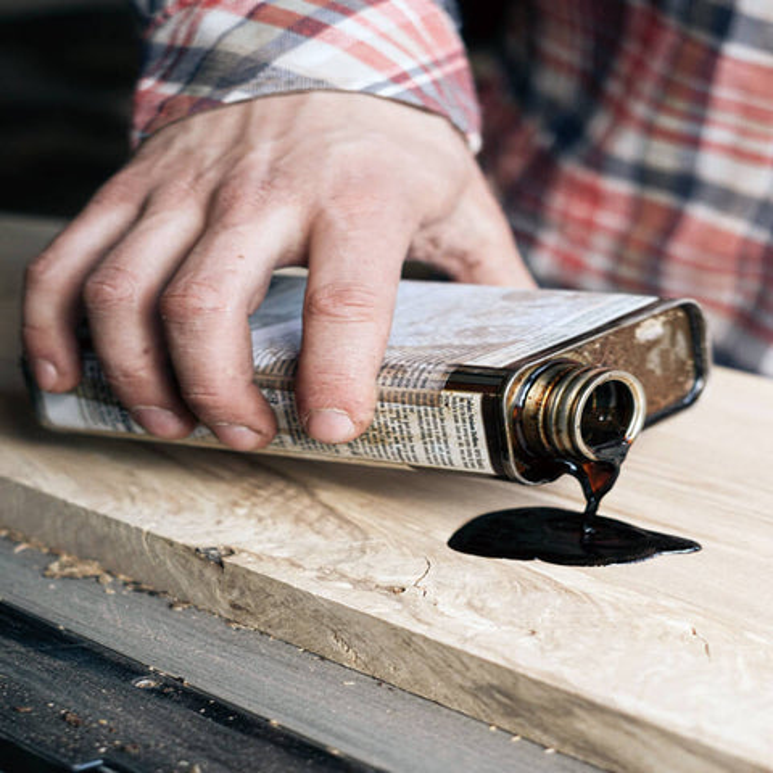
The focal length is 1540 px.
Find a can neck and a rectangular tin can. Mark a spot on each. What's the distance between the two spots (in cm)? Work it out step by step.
Can neck: at (578, 411), depth ≈ 37.3 cm
Rectangular tin can: at (445, 371), depth ≈ 38.3 cm
Offset across the image ≈ 3.4 cm
Depth offset = 38.3 − 37.3 = 1.0 cm
Total distance = √(offset across the image² + depth offset²) = √(3.4² + 1.0²) = 3.5 cm
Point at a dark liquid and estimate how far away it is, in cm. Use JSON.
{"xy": [567, 530], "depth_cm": 40.1}
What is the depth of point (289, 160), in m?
0.43
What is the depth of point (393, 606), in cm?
36.4
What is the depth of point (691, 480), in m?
0.44
